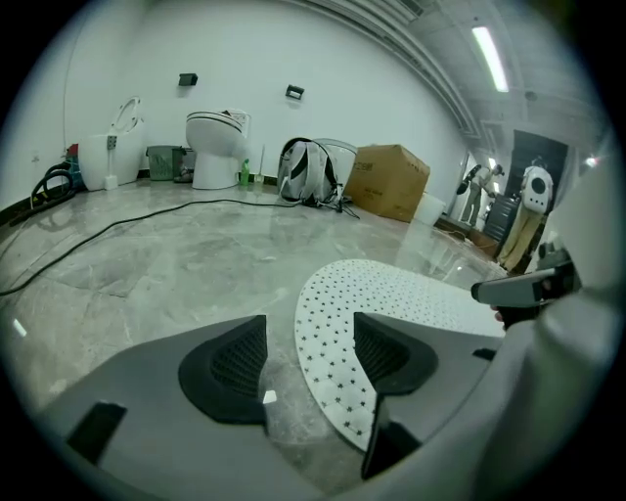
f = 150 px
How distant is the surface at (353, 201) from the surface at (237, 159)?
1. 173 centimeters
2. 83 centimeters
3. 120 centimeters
3
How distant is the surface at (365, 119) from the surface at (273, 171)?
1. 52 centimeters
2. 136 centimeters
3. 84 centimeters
2
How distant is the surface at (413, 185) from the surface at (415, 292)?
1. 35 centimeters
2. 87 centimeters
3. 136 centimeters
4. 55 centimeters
3
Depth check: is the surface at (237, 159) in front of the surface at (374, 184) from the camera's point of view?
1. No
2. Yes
2
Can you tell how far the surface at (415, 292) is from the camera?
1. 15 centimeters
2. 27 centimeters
2
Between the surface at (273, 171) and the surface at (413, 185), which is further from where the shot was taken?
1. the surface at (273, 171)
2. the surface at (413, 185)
1
